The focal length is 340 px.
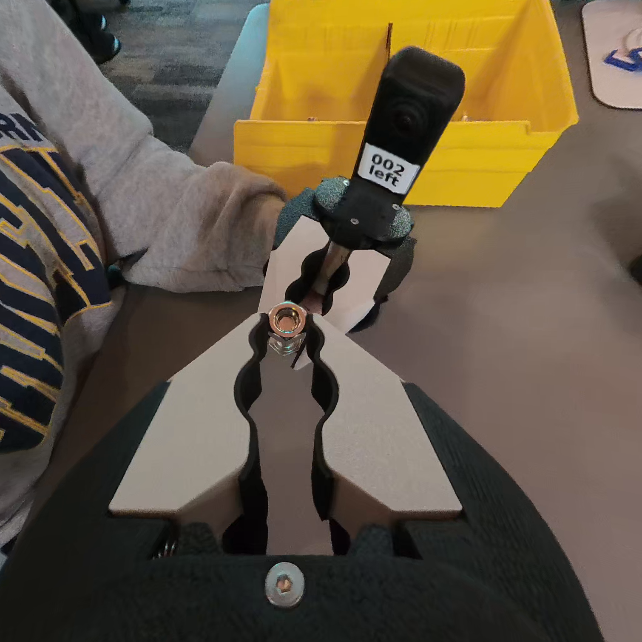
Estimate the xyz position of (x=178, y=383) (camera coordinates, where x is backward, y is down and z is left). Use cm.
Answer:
(-9.1, 1.8, 4.0)

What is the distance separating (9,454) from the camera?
25.1cm

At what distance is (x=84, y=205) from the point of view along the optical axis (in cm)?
32.1

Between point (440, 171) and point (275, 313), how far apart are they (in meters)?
0.28

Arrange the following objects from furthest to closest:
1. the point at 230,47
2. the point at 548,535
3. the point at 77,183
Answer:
the point at 230,47
the point at 77,183
the point at 548,535

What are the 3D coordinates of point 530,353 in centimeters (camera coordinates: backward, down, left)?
(-32.7, 3.3, -18.6)

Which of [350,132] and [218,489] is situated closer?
[218,489]

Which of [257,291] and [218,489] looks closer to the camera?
[218,489]

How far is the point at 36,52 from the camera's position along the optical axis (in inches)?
11.09

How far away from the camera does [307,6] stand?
1.374 feet

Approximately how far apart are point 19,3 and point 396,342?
0.42 m

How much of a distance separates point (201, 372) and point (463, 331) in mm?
293

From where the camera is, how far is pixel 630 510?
269mm

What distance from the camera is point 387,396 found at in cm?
9.2

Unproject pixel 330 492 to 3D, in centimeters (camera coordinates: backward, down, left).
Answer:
(-6.9, 3.6, -0.2)

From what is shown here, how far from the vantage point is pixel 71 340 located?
1.026 feet

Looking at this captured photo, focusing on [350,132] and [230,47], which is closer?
[350,132]

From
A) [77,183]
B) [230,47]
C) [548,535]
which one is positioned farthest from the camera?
[230,47]

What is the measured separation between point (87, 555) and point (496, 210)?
445mm

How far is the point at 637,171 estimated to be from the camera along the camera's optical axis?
0.42 meters

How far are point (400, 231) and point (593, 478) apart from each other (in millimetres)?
244

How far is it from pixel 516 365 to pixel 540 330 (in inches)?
1.70

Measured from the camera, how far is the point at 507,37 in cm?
43.3
